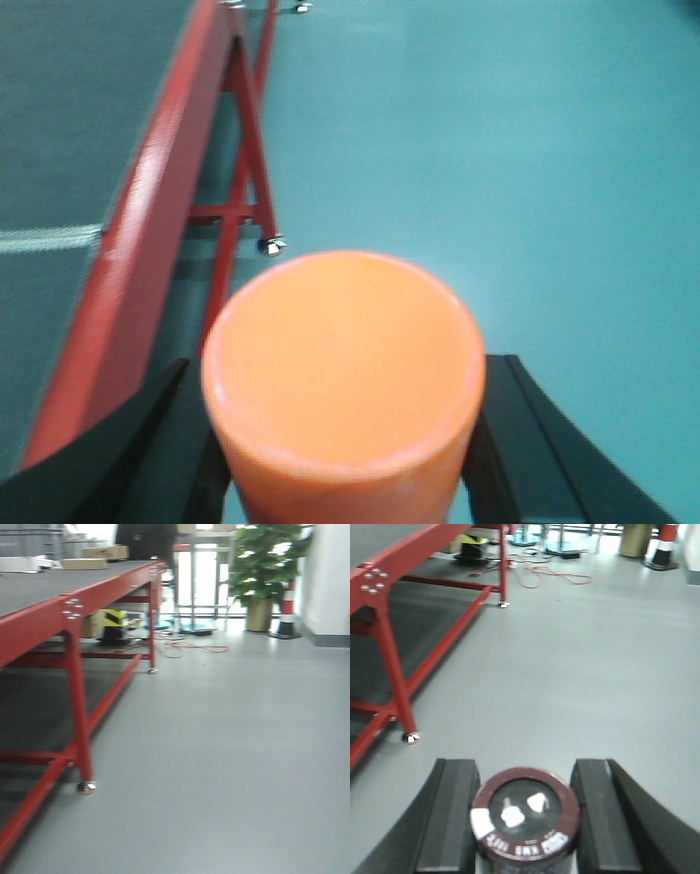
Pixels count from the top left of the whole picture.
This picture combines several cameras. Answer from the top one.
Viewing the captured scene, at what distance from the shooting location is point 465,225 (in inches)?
58.44

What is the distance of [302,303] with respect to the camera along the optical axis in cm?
10.7

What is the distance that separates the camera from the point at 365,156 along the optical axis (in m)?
1.684

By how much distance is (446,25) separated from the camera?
2187mm

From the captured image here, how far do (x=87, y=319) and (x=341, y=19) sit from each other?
207.0 centimetres

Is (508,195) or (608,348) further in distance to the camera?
(508,195)

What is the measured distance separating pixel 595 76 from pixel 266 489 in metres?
2.127

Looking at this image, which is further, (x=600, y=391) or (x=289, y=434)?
(x=600, y=391)

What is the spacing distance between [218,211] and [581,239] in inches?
37.68

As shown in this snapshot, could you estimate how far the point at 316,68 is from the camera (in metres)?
2.023

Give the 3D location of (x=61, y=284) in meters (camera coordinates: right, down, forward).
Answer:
(-0.239, 0.040, 0.472)

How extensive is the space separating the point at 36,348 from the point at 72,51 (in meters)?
0.490

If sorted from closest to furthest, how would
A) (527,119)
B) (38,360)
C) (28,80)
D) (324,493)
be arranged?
(324,493) → (38,360) → (28,80) → (527,119)

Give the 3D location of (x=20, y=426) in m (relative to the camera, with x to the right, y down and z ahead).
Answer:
(-0.228, 0.136, 0.391)

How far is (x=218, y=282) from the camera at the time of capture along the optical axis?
1.266m

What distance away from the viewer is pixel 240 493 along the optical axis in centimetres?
10.0

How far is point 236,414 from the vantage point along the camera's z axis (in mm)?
89
